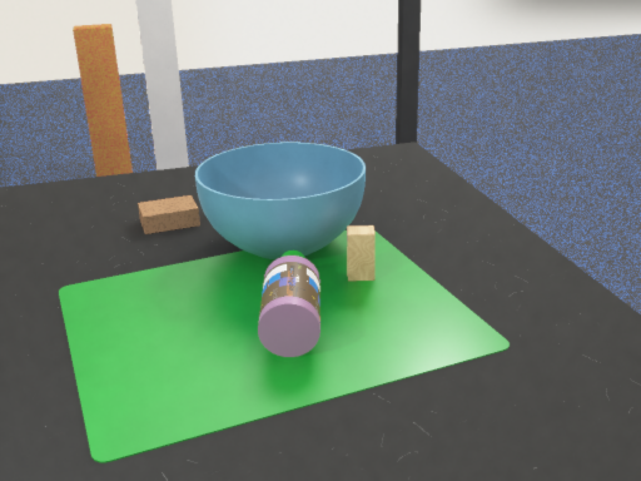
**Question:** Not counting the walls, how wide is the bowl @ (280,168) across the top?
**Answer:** 21.1 cm

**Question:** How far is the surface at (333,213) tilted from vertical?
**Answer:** 9°

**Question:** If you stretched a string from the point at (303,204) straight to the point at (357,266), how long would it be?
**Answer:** 10.0 cm

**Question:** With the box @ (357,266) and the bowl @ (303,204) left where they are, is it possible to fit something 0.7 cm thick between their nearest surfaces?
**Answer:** yes

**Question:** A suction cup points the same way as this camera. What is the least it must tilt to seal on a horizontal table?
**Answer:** 65°

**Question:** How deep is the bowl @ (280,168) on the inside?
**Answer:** 10.1 cm

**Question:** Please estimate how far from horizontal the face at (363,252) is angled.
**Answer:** 90°

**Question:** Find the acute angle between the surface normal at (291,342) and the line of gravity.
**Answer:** 90°

